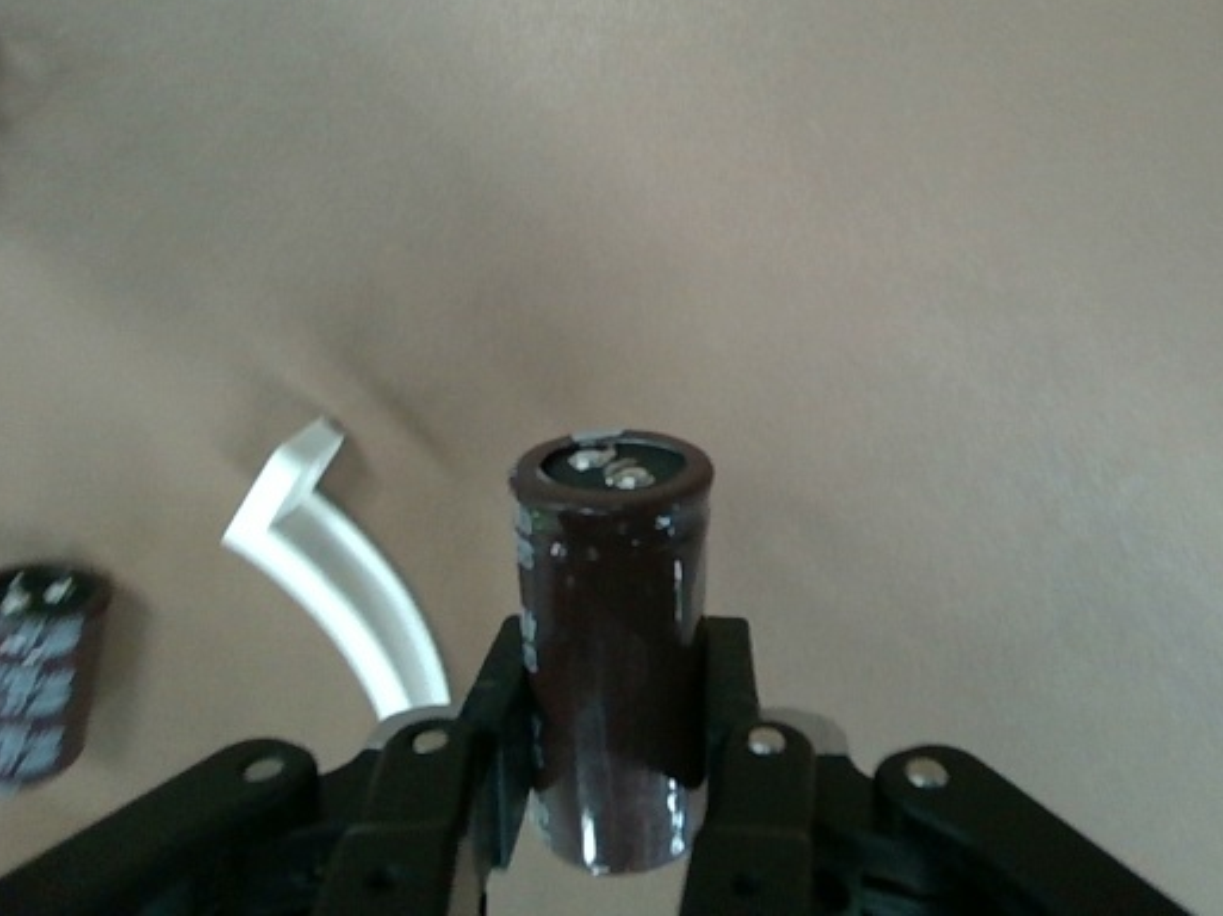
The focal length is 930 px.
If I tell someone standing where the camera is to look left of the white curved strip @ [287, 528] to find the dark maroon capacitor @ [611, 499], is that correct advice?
No
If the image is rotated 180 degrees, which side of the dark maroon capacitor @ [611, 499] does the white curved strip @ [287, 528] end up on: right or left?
Right
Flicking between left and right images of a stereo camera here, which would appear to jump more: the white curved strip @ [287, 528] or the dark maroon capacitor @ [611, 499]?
The dark maroon capacitor
